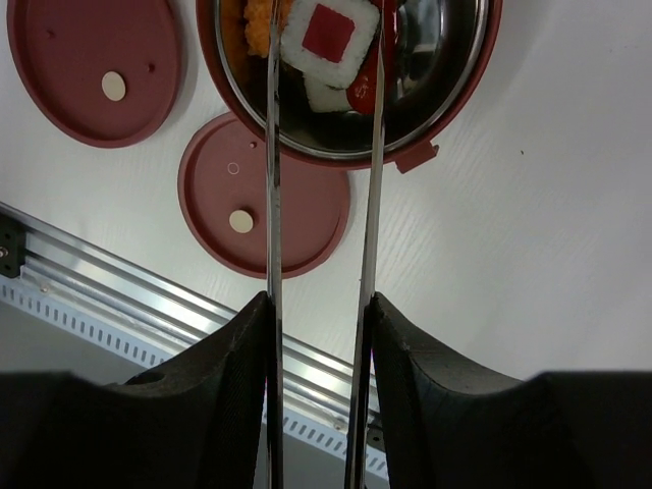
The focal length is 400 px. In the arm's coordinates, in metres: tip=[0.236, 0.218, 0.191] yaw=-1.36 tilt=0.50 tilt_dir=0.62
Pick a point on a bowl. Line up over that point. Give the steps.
Bowl: at (446, 36)
Spot straight below the gripper: (369, 180)
Error right in the image: about 0.045 m
Error up in the image: about 0.099 m
Image right, in the arm's axes = (cos(yaw), sin(yaw)) = (cos(-1.36), sin(-1.36)) = (0.209, -0.978)
Image up, in the arm's axes = (-sin(yaw), cos(yaw)) = (0.978, 0.209)
Move = error right * image right + error up * image up = 0.045 * (0.209, -0.978) + 0.099 * (0.978, 0.209) = (0.106, -0.023) m
New position = tip + move = (0.236, 0.218) + (0.106, -0.023) = (0.342, 0.195) m
Length of the move = sqrt(0.106^2 + (-0.023)^2) = 0.108 m
Lined up before the move (within 0.02 m)? 0.108 >= 0.02, so no
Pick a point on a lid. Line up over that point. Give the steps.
Lid: at (222, 173)
Spot straight below the gripper: (369, 180)
Error right in the image: about -0.120 m
Error up in the image: about 0.002 m
Image right, in the arm's axes = (cos(yaw), sin(yaw)) = (cos(-1.36), sin(-1.36)) = (0.209, -0.978)
Image up, in the arm's axes = (-sin(yaw), cos(yaw)) = (0.978, 0.209)
Move = error right * image right + error up * image up = -0.120 * (0.209, -0.978) + 0.002 * (0.978, 0.209) = (-0.023, 0.118) m
New position = tip + move = (0.236, 0.218) + (-0.023, 0.118) = (0.213, 0.336) m
Length of the move = sqrt((-0.023)^2 + 0.118^2) = 0.120 m
Lined up before the move (within 0.02 m)? 0.120 >= 0.02, so no
